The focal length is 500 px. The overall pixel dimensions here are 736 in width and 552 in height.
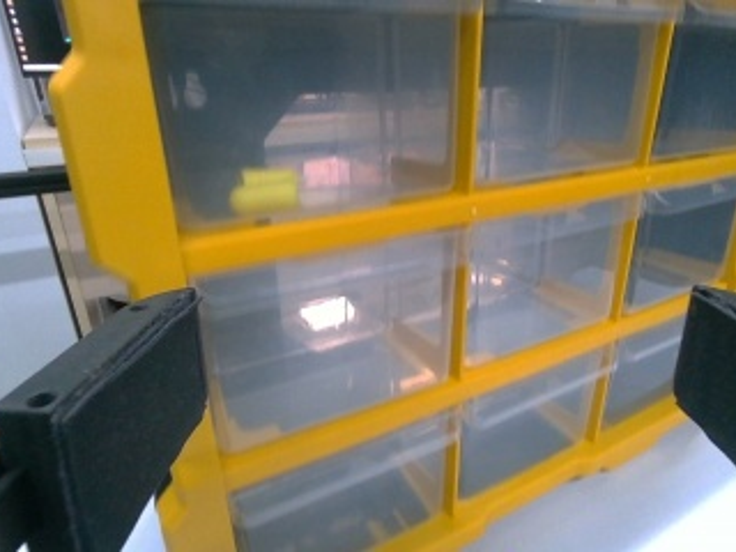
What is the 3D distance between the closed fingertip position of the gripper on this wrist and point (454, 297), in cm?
12.7

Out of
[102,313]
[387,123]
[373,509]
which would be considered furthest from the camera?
[102,313]

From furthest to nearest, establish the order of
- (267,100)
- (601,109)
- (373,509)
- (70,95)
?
(373,509) → (601,109) → (267,100) → (70,95)

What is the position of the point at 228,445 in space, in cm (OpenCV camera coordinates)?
(-5.6, 6.8, 20.3)

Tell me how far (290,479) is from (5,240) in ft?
4.111

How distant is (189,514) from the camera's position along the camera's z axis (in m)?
0.190

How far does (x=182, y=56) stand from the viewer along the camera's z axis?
0.151 m

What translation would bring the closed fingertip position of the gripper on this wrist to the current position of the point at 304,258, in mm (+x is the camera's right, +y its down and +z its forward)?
(-37, -14, 73)

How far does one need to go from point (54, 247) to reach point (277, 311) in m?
1.250

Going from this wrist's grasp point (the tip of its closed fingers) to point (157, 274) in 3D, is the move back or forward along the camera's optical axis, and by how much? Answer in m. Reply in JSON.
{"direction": "forward", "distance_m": 0.042}

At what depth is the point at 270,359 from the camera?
7.91 inches

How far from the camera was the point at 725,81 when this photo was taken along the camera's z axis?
0.285 metres

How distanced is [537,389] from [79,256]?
49.97 inches

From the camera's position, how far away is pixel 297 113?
0.174m

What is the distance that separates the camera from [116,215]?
144 mm

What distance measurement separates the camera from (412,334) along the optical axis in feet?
0.765

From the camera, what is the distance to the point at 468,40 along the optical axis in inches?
7.53

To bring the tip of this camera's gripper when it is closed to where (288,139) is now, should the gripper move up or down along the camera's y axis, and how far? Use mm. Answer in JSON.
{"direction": "up", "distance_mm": 55}

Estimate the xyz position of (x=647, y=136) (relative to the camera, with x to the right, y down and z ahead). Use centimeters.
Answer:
(15.1, -7.5, 26.3)

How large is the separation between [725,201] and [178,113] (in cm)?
33.8

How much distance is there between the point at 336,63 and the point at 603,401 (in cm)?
27.9

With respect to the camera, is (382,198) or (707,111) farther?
(707,111)

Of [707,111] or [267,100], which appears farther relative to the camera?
[707,111]

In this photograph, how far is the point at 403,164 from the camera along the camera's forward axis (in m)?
0.201

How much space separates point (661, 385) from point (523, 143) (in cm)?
26.0

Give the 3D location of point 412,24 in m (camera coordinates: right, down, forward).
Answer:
(0.016, -0.092, 0.181)

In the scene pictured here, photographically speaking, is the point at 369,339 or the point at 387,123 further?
the point at 369,339
